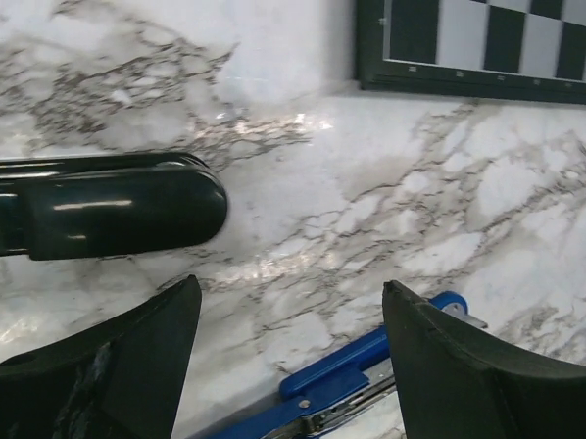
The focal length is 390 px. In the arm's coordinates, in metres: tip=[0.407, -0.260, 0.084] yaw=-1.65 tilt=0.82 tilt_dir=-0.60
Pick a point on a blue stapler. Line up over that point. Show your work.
Blue stapler: at (337, 387)
Spot straight below the gripper: (238, 255)
Error right in the picture: about 0.051 m
Error up in the picture: about -0.082 m
Picture right, in the arm's axes = (cos(yaw), sin(yaw)) = (cos(-1.65), sin(-1.65)) = (-0.079, -0.997)
Picture up, in the arm's axes = (-sin(yaw), cos(yaw)) = (0.997, -0.079)
Move = error right * picture right + error up * picture up = 0.051 * (-0.079, -0.997) + (-0.082) * (0.997, -0.079) = (-0.086, -0.044) m
Goal = tip + move = (0.407, -0.260) + (-0.086, -0.044) = (0.321, -0.304) m
Length of the move = sqrt((-0.086)^2 + (-0.044)^2) = 0.097 m
Lined up before moving (within 0.02 m)? 0.097 >= 0.02, so no
